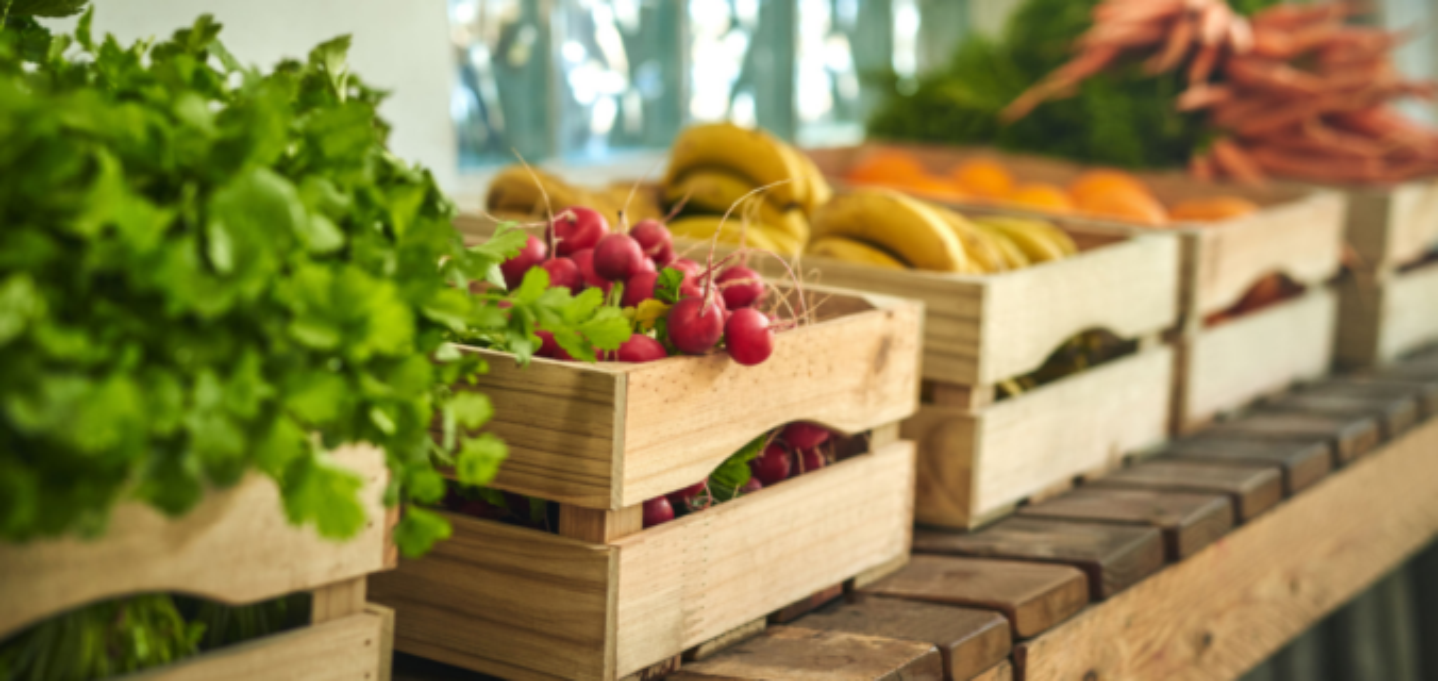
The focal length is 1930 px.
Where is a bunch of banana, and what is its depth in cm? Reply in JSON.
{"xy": [930, 235], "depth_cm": 140.3}
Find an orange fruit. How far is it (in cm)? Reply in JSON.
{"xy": [1211, 209], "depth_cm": 179.2}
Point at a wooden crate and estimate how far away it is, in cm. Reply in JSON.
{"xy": [696, 403], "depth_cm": 110.5}
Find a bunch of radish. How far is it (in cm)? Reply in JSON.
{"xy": [649, 277], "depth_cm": 115.7}
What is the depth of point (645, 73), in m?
2.439
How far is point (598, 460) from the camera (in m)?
1.063
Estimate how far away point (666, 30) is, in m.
2.441
